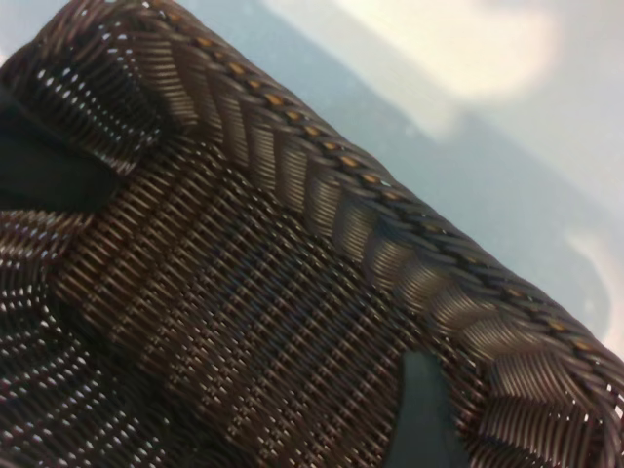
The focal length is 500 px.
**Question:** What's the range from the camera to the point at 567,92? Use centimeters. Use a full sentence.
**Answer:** The distance from the camera to the point at 567,92 is 33.2cm.

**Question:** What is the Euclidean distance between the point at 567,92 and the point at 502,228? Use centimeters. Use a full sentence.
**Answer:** The estimated distance from the point at 502,228 to the point at 567,92 is 10.3cm.

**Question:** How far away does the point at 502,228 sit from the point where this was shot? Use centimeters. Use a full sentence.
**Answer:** The estimated depth of the point at 502,228 from the camera is 31.7cm.

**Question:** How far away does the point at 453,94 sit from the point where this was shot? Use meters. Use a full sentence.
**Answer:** Looking through the camera, the point at 453,94 is about 0.333m away.

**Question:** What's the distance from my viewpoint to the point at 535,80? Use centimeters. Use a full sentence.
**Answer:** Seen from the camera, the point at 535,80 lies at a depth of 33.3cm.

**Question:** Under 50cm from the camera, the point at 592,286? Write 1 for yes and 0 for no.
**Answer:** 1

